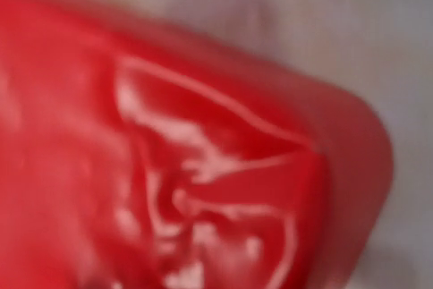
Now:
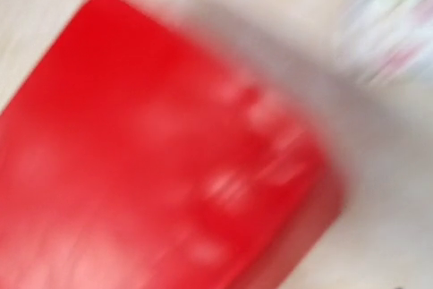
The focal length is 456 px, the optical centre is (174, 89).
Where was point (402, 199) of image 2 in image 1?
out of view
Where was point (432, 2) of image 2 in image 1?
out of view
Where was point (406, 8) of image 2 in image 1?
out of view
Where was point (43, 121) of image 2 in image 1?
out of view
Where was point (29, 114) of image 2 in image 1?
out of view
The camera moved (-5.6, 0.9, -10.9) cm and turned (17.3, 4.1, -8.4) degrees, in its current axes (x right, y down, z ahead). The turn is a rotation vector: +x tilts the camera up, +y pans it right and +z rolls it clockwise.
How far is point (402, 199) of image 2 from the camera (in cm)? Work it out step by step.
Match in image 1: out of view, so can't triangulate
Estimated depth ≈ 20.7 cm
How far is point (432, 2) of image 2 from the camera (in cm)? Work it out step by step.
Match in image 1: out of view, so can't triangulate
Estimated depth ≈ 22.8 cm
